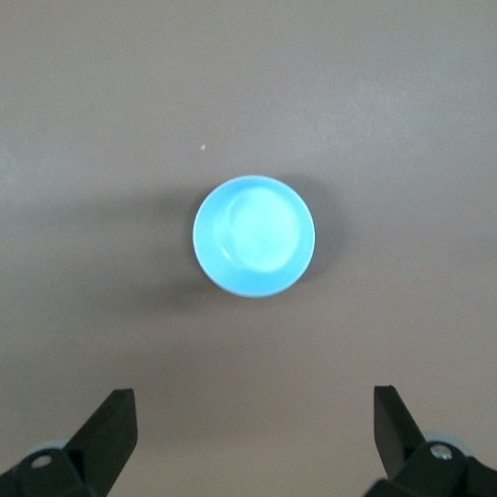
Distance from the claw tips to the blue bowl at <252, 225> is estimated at 0.294 m.
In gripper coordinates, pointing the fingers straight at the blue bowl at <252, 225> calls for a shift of 0.019 m left and 0.051 m up.
